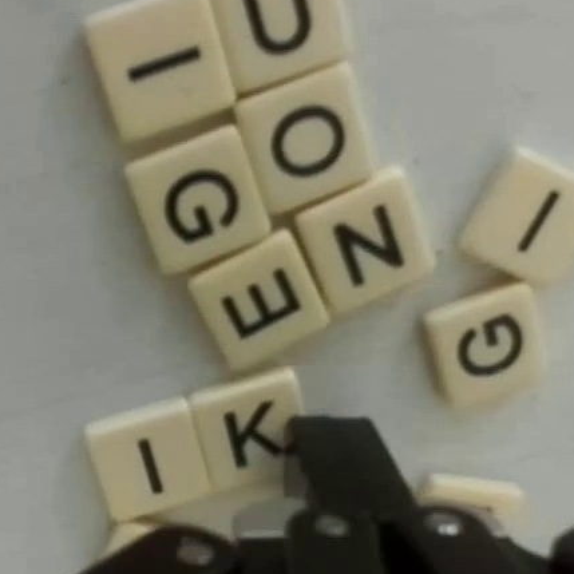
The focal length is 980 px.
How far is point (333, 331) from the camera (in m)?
0.17
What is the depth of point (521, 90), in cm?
15.7
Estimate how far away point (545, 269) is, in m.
0.17
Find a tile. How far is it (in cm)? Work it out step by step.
Location: (151, 38)
Endpoints: (102, 82), (219, 41)
Apparent span = √((219 − 102)² + (82 − 41)²) = 124 px
Real span ≈ 1.8 cm
Distance = focal length × real span / apparent span = 980 × 1.8 / 124 = 14.2 cm
